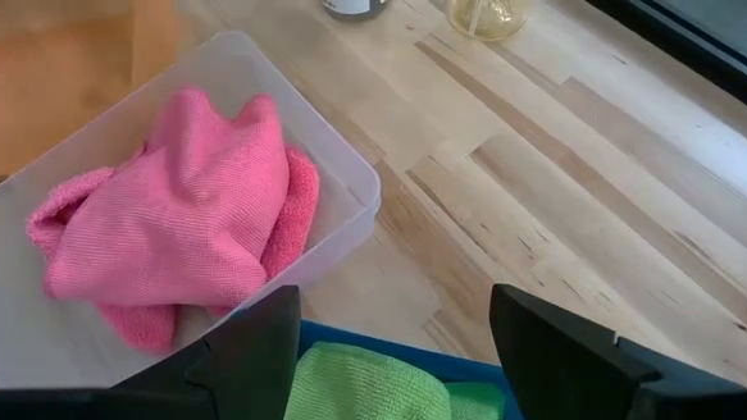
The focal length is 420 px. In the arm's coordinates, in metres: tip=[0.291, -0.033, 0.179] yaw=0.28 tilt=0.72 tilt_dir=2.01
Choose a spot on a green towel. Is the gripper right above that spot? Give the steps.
Green towel: at (372, 410)
Going straight down, the gripper lands at: (412, 345)
Error right in the image ≈ -0.020 m
Error up in the image ≈ -0.032 m
Image right, in the arm's axes = (cos(yaw), sin(yaw)) = (cos(0.28), sin(0.28)) = (0.961, 0.276)
Image up, in the arm's axes = (-sin(yaw), cos(yaw)) = (-0.276, 0.961)
Move = error right * image right + error up * image up = -0.020 * (0.961, 0.276) + (-0.032) * (-0.276, 0.961) = (-0.010, -0.036) m
New position = tip + move = (0.291, -0.033) + (-0.010, -0.036) = (0.281, -0.069) m
Length of the move = sqrt((-0.010)^2 + (-0.036)^2) = 0.037 m
Lined up (within 0.02 m)? 0.037 >= 0.02, so no
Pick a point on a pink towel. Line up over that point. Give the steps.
Pink towel: at (155, 232)
Going straight down, the gripper lands at: (412, 345)
Error right in the image ≈ -0.145 m
Error up in the image ≈ 0.063 m
Image right, in the arm's axes = (cos(yaw), sin(yaw)) = (cos(0.28), sin(0.28)) = (0.961, 0.276)
Image up, in the arm's axes = (-sin(yaw), cos(yaw)) = (-0.276, 0.961)
Move = error right * image right + error up * image up = -0.145 * (0.961, 0.276) + 0.063 * (-0.276, 0.961) = (-0.157, 0.021) m
New position = tip + move = (0.291, -0.033) + (-0.157, 0.021) = (0.134, -0.012) m
Length of the move = sqrt((-0.157)^2 + 0.021^2) = 0.158 m
Lined up before moving (within 0.02 m)? 0.158 >= 0.02, so no
